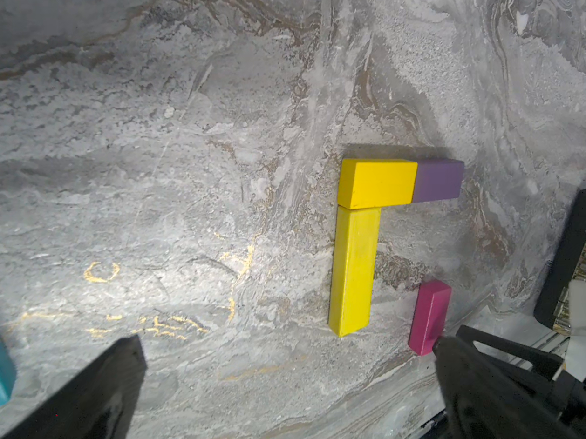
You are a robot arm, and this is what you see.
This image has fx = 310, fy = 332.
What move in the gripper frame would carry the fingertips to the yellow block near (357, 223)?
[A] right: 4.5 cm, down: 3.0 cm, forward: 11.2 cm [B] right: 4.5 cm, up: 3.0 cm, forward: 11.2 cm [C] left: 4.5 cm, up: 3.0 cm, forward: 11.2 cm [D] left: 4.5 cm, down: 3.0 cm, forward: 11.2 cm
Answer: [A] right: 4.5 cm, down: 3.0 cm, forward: 11.2 cm
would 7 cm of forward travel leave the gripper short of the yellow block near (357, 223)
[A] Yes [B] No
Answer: [A] Yes
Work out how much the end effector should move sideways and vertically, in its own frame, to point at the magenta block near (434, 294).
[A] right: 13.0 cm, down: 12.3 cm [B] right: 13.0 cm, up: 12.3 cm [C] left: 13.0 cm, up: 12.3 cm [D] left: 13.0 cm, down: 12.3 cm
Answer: [A] right: 13.0 cm, down: 12.3 cm
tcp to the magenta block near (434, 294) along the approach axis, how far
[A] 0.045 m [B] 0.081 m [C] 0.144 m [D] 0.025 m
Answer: [C] 0.144 m
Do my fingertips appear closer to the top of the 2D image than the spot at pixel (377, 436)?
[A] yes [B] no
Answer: [A] yes
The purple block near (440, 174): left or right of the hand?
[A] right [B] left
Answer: [A] right
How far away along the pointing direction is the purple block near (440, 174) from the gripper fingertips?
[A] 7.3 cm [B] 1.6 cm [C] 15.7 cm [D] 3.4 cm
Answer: [C] 15.7 cm
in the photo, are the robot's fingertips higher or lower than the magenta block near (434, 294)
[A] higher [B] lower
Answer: [B] lower
